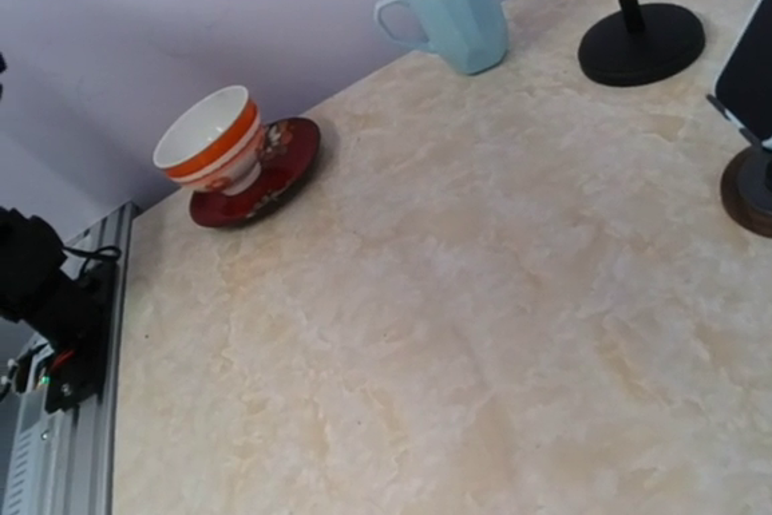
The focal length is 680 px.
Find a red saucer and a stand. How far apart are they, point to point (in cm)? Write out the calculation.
Red saucer: at (292, 139), depth ≈ 70.4 cm
Stand: at (640, 46), depth ≈ 54.9 cm
Difference in the image plane ≈ 32.7 cm
Depth difference = 70.4 - 54.9 = 15.5 cm
Distance = sqrt(difference in the image plane^2 + depth difference^2) = sqrt(32.7^2 + 15.5^2) = 36.2 cm
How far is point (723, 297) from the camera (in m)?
0.382
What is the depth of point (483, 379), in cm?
42.0
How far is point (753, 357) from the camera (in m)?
0.351
